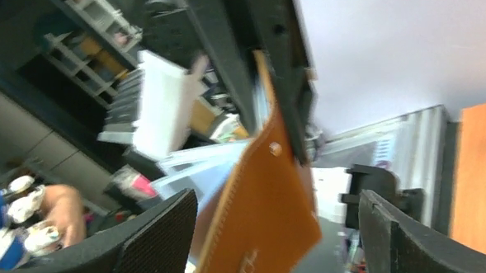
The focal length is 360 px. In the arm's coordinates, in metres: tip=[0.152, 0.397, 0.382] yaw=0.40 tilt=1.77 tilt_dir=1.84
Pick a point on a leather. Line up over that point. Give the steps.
Leather: pixel (265, 234)
Where the gripper would land: below the picture
Error right in the picture ≈ -0.028 m
Error up in the picture ≈ 0.014 m
Picture right, in the arm's axes = (cos(yaw), sin(yaw)) = (cos(0.40), sin(0.40)) = (0.921, 0.389)
Picture up, in the arm's axes = (-sin(yaw), cos(yaw)) = (-0.389, 0.921)
Move = error right × picture right + error up × picture up = -0.028 × (0.921, 0.389) + 0.014 × (-0.389, 0.921) = (-0.031, 0.002) m
Target = tip + move = (0.152, 0.397) + (-0.031, 0.002) = (0.121, 0.399) m
Length of the move = √((-0.031)² + 0.002²) = 0.031 m
Already lined up (within 0.02 m)? 0.031 ≥ 0.02, so no
